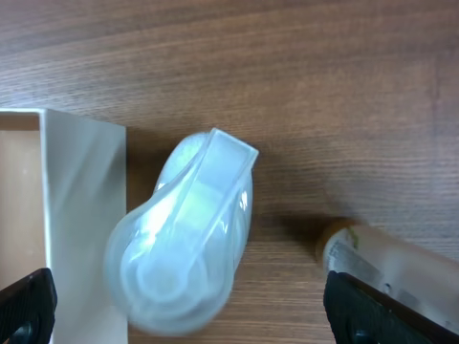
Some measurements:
Is a small leftward camera yaw a good way to centre the box at x=10, y=173?
Answer: yes
Which image direction, right or left, takes a centred tool toward the box at x=10, y=173?
Answer: left
